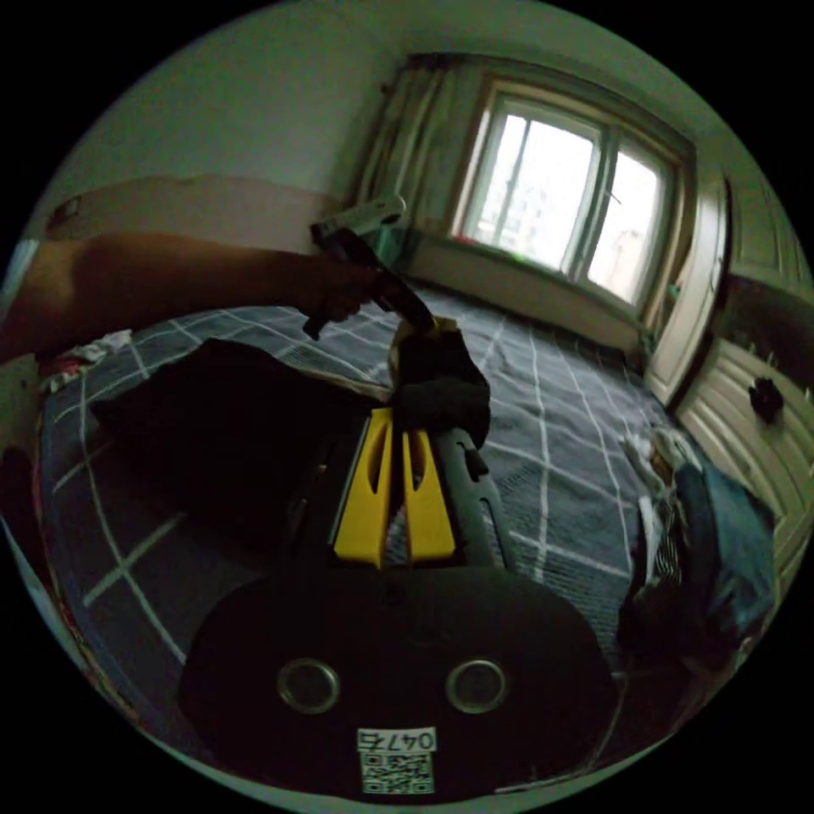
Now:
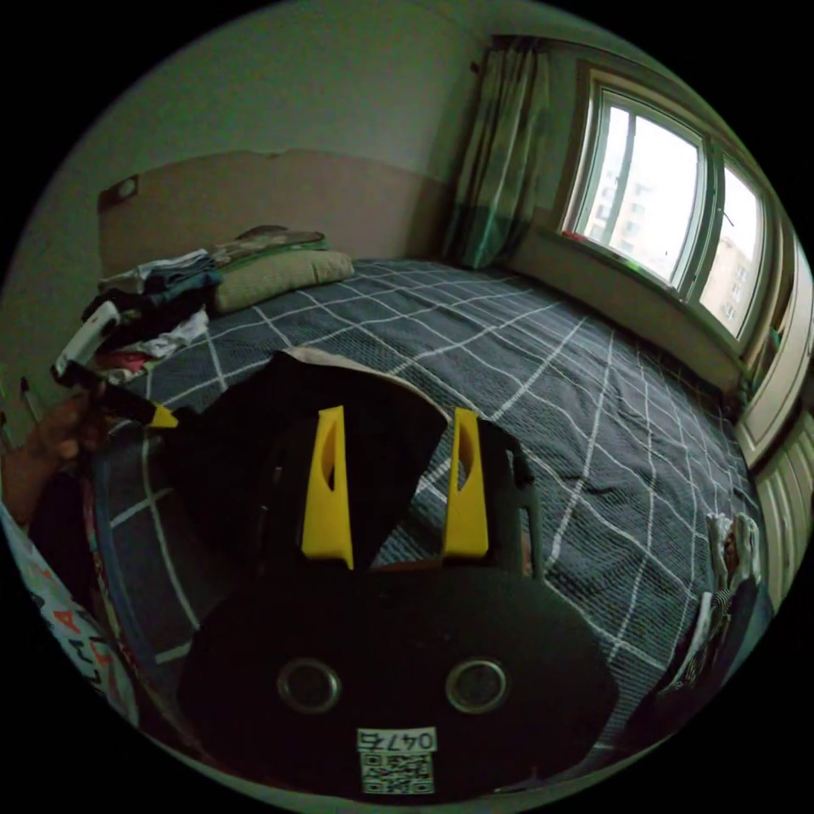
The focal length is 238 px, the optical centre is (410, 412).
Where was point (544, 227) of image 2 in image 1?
[435, 234]
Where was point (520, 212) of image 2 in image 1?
[413, 222]
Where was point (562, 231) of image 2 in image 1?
[451, 235]
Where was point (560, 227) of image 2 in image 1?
[449, 232]
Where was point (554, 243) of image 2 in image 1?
[444, 248]
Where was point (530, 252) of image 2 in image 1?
[423, 258]
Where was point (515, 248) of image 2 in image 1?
[409, 256]
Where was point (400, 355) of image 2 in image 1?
[292, 339]
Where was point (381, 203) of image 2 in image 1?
[285, 222]
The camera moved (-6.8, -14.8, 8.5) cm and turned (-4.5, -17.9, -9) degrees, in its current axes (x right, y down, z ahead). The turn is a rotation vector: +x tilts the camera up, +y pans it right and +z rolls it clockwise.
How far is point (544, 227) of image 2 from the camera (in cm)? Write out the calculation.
In image 1: (435, 234)
Lens distortion: too large to triangulate
Depth by eye ≈ 129.1 cm
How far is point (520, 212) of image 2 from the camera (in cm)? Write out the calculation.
In image 1: (413, 222)
Lens distortion: too large to triangulate
Depth by eye ≈ 129.6 cm
